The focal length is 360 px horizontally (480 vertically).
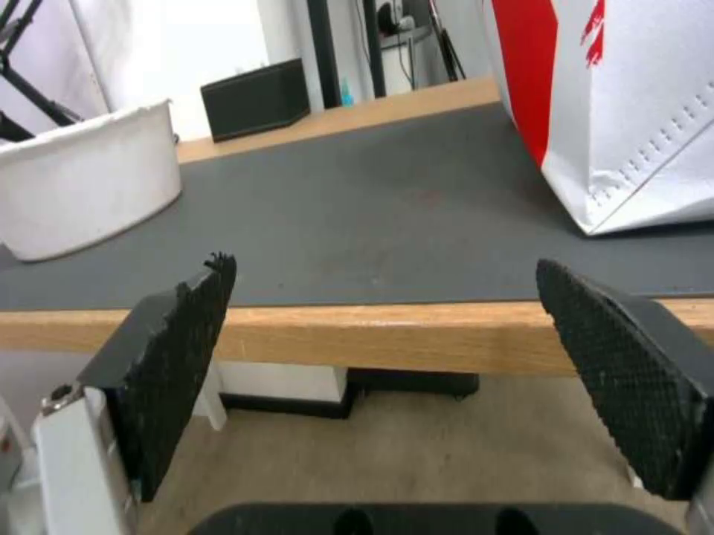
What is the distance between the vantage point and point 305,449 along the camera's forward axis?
1184 millimetres

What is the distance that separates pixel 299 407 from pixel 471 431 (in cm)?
58.3

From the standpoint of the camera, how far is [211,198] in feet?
1.558

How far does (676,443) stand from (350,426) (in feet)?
3.933

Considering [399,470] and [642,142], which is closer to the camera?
[642,142]

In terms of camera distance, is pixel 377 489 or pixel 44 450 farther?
pixel 377 489

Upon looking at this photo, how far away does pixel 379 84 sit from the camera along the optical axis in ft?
4.994

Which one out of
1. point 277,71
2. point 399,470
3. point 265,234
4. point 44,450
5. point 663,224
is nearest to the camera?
point 44,450

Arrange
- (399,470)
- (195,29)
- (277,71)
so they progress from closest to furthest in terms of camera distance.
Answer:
(277,71) < (195,29) < (399,470)

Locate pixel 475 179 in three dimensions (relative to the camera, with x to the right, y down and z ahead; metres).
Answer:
(0.104, -0.061, 0.326)

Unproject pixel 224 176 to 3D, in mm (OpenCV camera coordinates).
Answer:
(-204, -107, 550)

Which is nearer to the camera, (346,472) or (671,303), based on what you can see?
(671,303)

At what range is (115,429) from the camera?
0.243ft

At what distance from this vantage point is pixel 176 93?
3.179 feet

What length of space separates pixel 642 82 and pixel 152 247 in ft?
1.389

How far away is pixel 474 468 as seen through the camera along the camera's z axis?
1009 mm

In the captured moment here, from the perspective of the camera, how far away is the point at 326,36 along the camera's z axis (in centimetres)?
94.7

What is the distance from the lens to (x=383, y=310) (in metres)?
0.216

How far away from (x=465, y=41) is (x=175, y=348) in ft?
10.209

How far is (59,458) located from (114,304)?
0.961 ft

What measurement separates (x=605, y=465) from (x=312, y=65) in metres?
1.144

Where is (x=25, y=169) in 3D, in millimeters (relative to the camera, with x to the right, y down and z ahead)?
(-326, -74, 353)

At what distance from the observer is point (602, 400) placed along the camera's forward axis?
0.311 ft
